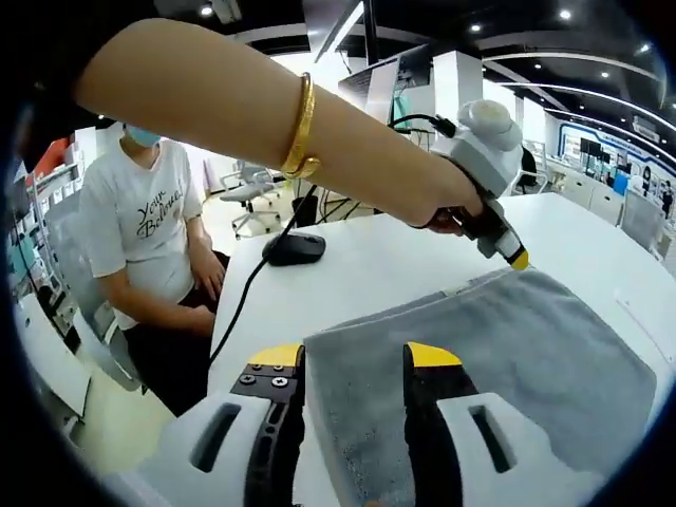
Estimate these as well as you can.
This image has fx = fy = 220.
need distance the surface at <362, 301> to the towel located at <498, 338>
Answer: around 16.2 centimetres
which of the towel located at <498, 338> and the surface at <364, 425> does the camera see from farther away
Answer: the towel located at <498, 338>
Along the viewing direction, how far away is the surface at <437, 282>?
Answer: around 27.4 centimetres
